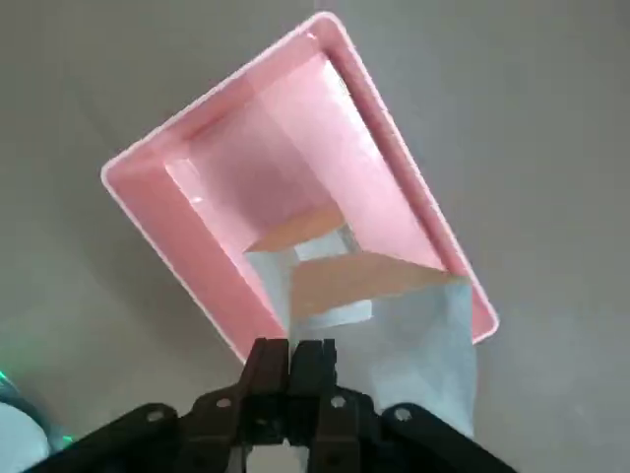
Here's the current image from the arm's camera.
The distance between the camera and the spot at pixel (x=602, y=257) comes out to 44 centimeters.
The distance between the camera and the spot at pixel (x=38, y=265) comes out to 47 centimeters.
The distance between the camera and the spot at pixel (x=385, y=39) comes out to 38 centimeters.
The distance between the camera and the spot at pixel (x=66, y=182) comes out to 44 centimeters.
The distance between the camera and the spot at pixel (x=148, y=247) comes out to 46 centimeters.
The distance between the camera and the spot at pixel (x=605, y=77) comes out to 38 centimeters.
